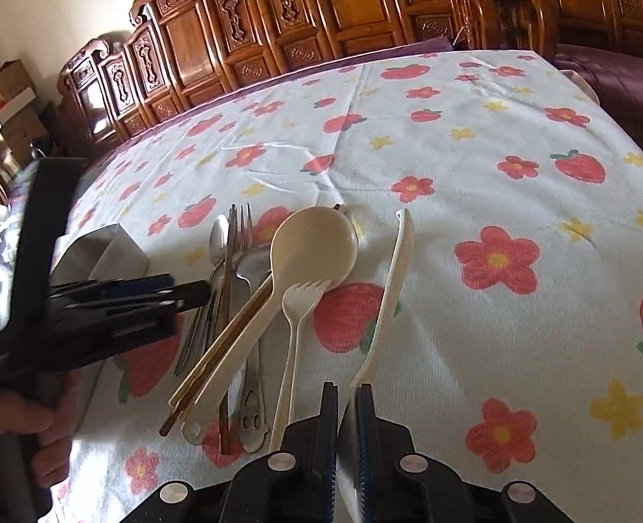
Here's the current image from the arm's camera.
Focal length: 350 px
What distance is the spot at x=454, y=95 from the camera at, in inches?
~14.7 inches
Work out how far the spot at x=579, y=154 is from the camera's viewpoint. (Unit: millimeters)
~239 millimeters
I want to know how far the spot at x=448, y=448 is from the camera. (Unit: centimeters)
~13.3 centimeters
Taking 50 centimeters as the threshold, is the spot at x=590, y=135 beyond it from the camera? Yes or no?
no
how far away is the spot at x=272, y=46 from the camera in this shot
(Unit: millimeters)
~1142 millimeters
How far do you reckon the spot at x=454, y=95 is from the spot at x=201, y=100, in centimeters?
~128.9 centimeters
